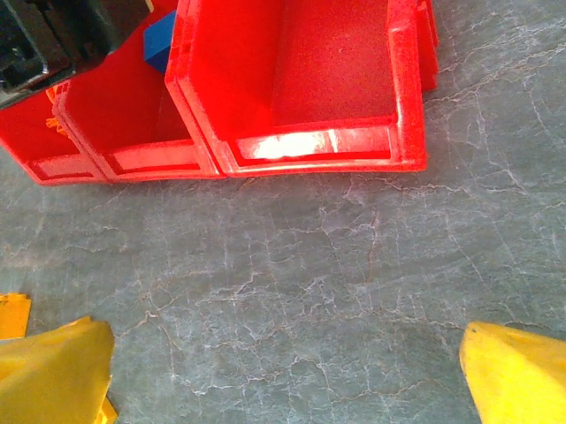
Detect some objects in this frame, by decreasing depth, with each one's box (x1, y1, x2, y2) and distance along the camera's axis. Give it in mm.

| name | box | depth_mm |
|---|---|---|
| orange plastic piece | [0, 293, 32, 340] | 350 |
| red plastic bin | [0, 94, 106, 186] | 339 |
| blue block | [143, 11, 176, 74] | 278 |
| red plastic bin | [54, 0, 223, 182] | 277 |
| red plastic bin | [165, 0, 438, 177] | 245 |

